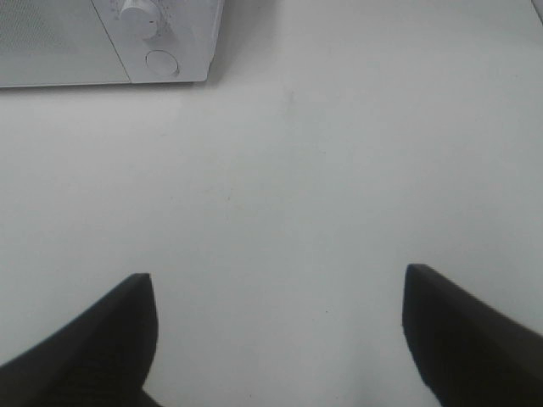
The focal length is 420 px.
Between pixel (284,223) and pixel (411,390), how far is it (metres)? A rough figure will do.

0.17 m

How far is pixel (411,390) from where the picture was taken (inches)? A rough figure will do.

12 in

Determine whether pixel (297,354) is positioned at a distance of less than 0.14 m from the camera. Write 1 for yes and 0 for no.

0

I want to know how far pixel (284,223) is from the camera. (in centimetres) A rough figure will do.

40 cm

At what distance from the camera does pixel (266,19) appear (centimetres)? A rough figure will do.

60 cm

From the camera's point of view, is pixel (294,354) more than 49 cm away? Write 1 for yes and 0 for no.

0

